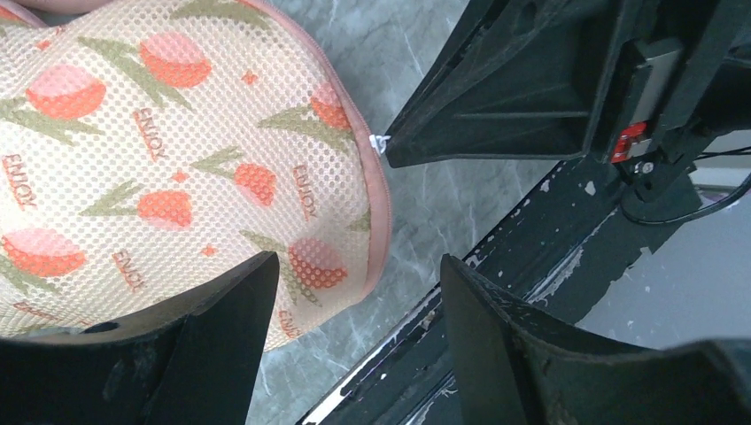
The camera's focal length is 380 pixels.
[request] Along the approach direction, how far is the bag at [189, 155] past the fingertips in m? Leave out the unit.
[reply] 0.043
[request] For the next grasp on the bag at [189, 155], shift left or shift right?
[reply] left
